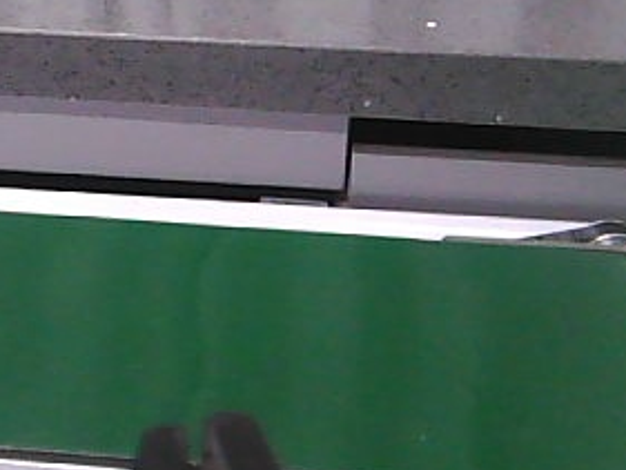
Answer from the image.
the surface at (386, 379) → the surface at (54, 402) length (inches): 4
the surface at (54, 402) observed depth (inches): 13
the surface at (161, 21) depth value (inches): 24
